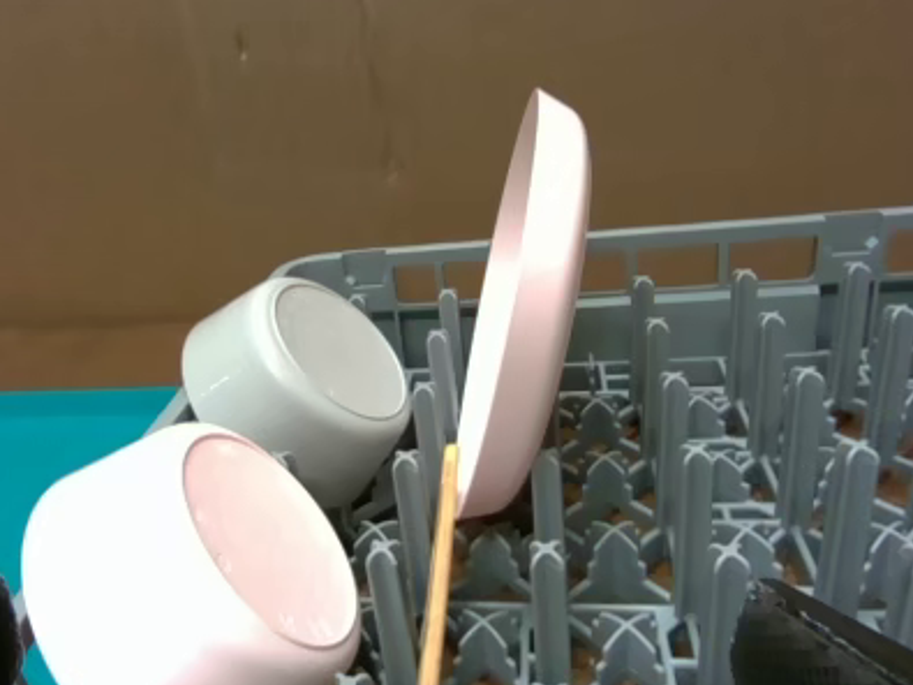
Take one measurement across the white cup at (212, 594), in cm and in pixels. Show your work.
Actual size ≈ 10.3 cm
Endpoints: (53, 675), (334, 534)
Size in pixels = sqrt((334 - 53)^2 + (675 - 534)^2) = 314 px
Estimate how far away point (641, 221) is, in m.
0.578
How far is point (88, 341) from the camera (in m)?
0.711
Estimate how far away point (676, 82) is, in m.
0.529
